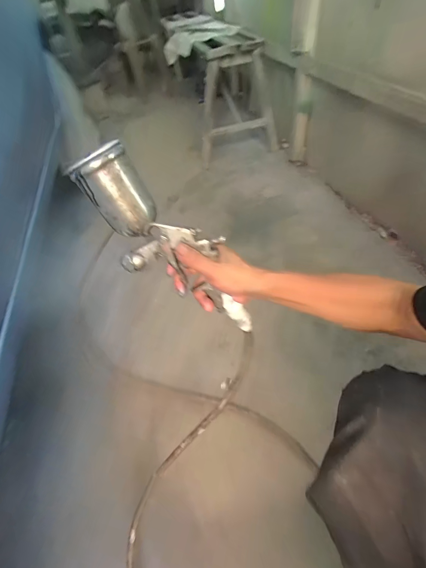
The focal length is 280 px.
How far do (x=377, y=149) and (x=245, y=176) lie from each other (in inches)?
28.89

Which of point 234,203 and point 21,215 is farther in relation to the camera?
point 234,203

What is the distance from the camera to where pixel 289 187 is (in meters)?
1.486

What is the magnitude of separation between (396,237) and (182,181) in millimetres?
1265

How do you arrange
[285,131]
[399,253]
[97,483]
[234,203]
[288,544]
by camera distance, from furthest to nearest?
[285,131], [234,203], [399,253], [97,483], [288,544]

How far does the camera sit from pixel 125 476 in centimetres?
65.0

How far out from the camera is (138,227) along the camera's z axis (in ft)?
1.325

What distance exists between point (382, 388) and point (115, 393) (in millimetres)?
684

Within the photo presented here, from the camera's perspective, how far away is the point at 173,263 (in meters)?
0.399

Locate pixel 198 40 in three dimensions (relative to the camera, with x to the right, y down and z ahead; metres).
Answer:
(-0.066, -1.120, 1.305)

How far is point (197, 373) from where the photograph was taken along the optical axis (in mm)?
858

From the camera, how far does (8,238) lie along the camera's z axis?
67.5 centimetres

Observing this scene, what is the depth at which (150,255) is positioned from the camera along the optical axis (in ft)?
1.291

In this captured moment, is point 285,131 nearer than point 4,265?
No

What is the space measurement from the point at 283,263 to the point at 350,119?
0.537 metres

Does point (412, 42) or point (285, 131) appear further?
point (285, 131)

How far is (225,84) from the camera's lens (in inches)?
80.62

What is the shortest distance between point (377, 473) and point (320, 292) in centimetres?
22.1

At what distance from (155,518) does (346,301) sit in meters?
0.576

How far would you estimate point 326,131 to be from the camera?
1145mm

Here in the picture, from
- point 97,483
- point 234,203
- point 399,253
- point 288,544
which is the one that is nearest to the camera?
point 288,544

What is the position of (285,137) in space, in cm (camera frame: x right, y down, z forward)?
(45.2, -91.4, 176.8)

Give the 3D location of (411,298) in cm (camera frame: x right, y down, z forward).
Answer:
(26.2, 1.9, 37.5)
